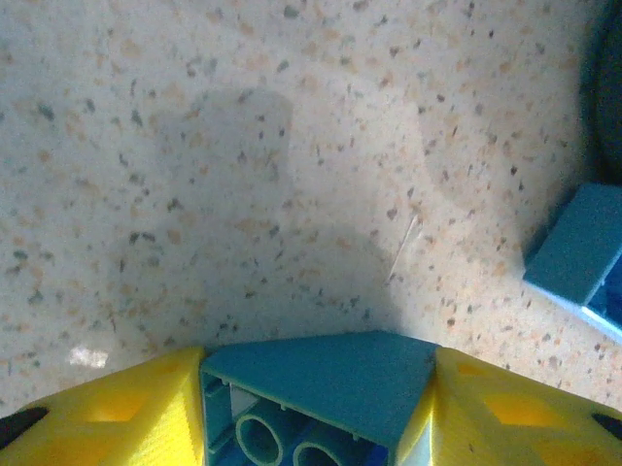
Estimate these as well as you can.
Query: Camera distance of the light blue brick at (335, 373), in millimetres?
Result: About 85 mm
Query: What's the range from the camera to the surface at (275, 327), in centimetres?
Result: About 9.7 cm
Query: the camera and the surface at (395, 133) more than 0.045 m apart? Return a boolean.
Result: True
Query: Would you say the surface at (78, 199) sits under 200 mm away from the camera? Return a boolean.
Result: True
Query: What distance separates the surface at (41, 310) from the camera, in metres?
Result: About 0.084 m
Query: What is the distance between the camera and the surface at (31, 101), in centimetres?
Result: About 7.5 cm
